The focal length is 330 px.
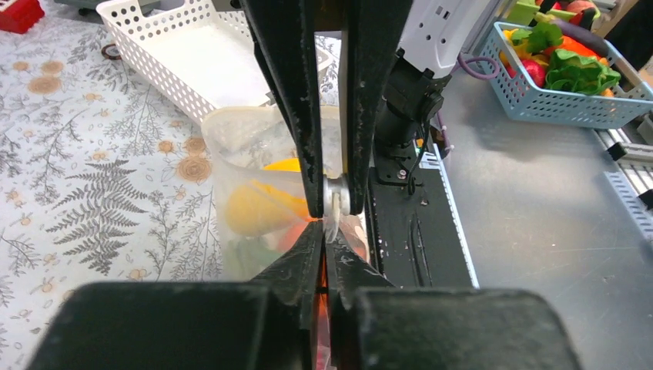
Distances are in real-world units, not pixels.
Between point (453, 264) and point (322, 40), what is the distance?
1.661ft

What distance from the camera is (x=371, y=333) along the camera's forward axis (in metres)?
0.032

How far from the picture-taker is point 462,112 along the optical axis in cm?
63.2

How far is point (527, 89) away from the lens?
592mm

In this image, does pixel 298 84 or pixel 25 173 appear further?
pixel 25 173

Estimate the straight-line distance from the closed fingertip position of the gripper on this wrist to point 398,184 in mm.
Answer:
361

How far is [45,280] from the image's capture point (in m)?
0.338

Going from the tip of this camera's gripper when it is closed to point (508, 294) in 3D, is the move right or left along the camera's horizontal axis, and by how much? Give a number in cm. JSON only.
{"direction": "right", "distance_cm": 2.1}

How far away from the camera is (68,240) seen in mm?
364

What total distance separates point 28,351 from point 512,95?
783 mm

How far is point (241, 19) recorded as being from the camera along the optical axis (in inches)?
23.56

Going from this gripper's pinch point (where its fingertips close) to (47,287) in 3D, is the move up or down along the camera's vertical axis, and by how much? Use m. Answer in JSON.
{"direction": "down", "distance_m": 0.083}

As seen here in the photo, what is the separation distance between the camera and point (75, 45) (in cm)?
53.5

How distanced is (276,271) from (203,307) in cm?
5.8

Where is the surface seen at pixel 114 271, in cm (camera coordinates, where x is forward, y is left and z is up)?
(35.5, 23.2, -9.0)

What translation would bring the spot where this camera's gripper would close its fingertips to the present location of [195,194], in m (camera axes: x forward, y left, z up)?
(0.277, 0.168, 0.011)

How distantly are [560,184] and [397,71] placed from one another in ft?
1.233

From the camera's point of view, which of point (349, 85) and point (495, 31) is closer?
point (349, 85)

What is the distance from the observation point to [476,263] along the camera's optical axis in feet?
1.467

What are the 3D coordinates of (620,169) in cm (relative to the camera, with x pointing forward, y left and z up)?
(62.7, -56.0, 3.6)

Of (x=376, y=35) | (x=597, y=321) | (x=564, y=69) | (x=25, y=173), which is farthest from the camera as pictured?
(x=564, y=69)

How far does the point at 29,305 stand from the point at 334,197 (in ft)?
1.245

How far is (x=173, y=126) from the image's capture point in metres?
0.481

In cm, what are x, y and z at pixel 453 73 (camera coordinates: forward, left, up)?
(70.1, -26.6, 24.4)

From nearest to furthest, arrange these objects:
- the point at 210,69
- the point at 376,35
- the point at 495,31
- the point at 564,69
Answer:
1. the point at 376,35
2. the point at 210,69
3. the point at 564,69
4. the point at 495,31

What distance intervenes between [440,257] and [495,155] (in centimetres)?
25.3

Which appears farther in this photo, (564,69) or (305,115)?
(564,69)
